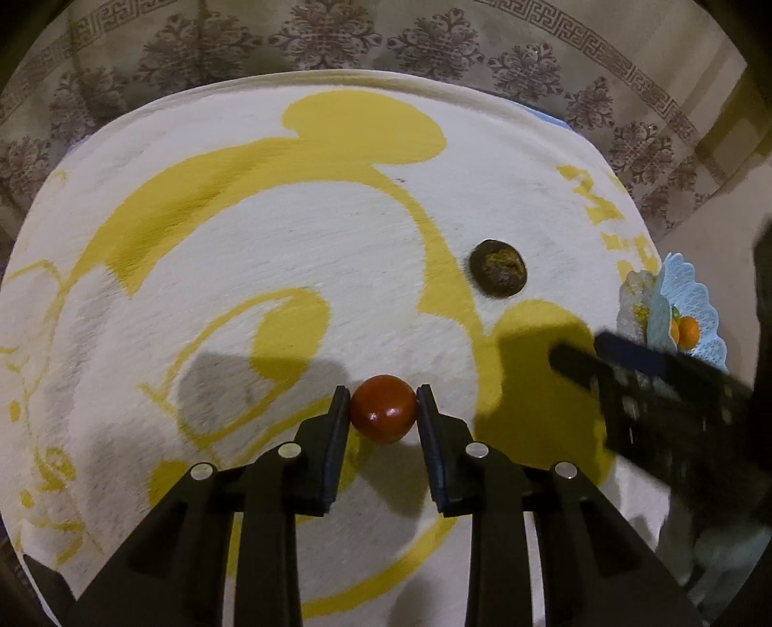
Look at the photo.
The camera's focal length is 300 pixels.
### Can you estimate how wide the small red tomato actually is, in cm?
Best guess: 2.5cm.

